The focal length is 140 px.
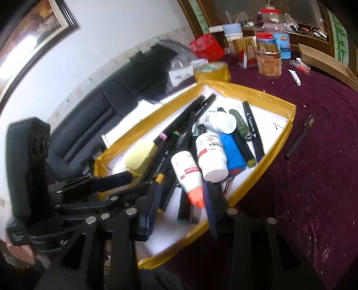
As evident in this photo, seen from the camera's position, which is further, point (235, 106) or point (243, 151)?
point (235, 106)

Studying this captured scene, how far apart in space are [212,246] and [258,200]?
81 mm

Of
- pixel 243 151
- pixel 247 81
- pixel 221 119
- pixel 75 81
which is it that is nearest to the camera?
pixel 243 151

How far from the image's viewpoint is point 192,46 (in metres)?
0.966

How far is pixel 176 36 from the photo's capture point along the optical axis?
4.167 feet

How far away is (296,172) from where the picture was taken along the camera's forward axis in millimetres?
142

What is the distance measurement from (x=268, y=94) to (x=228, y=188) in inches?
7.06

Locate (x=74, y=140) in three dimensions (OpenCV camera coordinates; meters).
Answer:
(-0.875, -0.082, 0.896)

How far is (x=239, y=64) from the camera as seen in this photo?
1.294 ft

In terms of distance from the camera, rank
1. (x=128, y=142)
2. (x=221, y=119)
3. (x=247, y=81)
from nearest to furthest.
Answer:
(x=221, y=119), (x=128, y=142), (x=247, y=81)

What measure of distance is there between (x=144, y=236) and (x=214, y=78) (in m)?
0.378

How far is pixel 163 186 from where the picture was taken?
0.602 feet

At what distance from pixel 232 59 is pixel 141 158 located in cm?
49.2

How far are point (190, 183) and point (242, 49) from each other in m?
0.447

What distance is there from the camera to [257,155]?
0.541 feet

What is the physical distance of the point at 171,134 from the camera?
0.243 m

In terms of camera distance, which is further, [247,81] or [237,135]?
[247,81]

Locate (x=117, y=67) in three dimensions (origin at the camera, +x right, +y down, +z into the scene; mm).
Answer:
(-613, -823, 1069)

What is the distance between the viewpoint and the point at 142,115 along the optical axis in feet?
1.207

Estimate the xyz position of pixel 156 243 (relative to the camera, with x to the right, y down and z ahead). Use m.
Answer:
(-0.030, 0.118, 0.143)

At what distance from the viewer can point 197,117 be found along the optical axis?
0.869 ft

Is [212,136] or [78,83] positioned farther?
[78,83]

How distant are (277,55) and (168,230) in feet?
1.534
